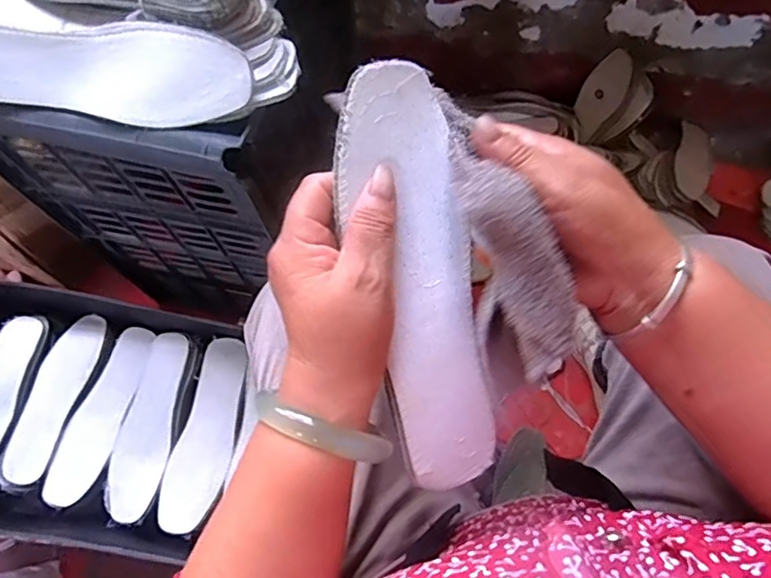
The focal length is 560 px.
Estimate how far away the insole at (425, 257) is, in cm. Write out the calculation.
Edges: (371, 63), (453, 489)
Real size ~ 23.1 cm
Apparent size = sqrt((453 - 371)**2 + (489 - 63)**2) = 434 px
Distance from the camera = focal length * real size / apparent size = 560 * 23.1 / 434 = 29.8 cm
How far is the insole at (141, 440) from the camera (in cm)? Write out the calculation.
Edges: (180, 333), (117, 522)
Real size ~ 25.2 cm
Apparent size = sqrt((180 - 117)**2 + (522 - 333)**2) = 199 px
Distance from the camera = focal length * real size / apparent size = 560 * 25.2 / 199 = 70.9 cm
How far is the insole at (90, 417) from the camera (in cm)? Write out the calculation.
Edges: (136, 327), (59, 508)
Real size ~ 25.4 cm
Apparent size = sqrt((136 - 59)**2 + (508 - 327)**2) = 197 px
Distance from the camera = focal length * real size / apparent size = 560 * 25.4 / 197 = 72.2 cm
